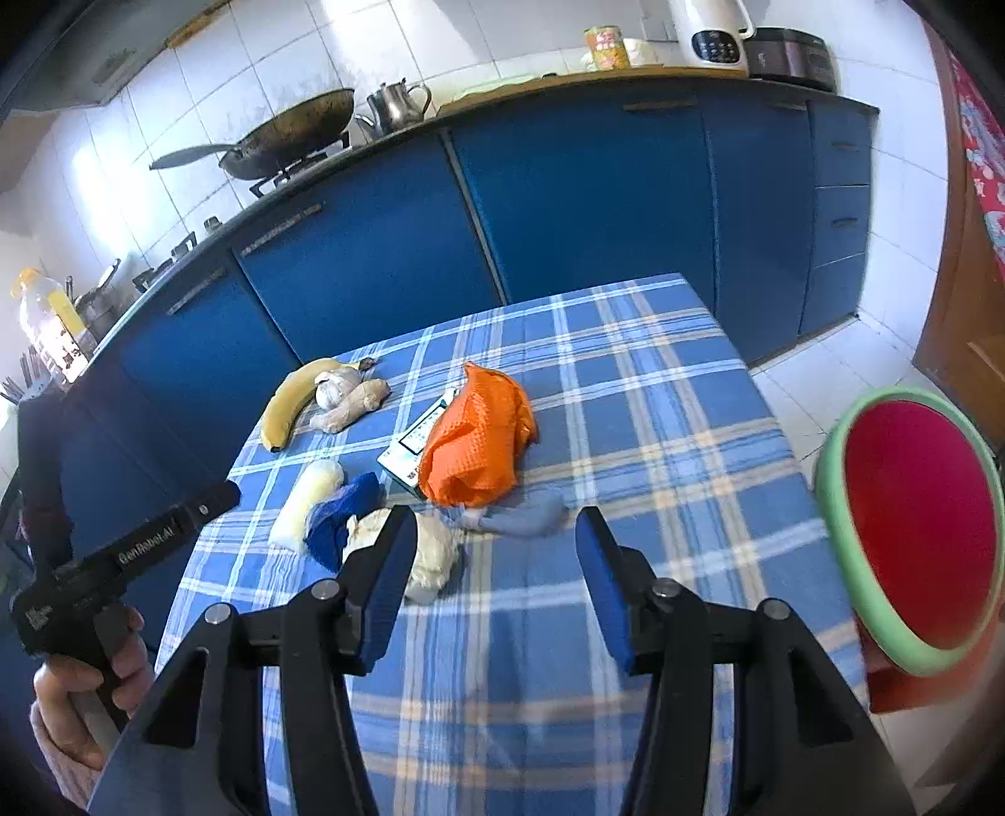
Q1. True or false: from the camera, it is false that the banana is left of the orange glove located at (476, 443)?
A1. false

Q2. False or true: from the camera, it is false that the orange glove is left of the banana?
A2. true

Q3. Moving the orange glove and the banana only sideways so that one eclipses the other as seen from the camera, which gets eclipsed, the orange glove or the banana?
A3. the banana

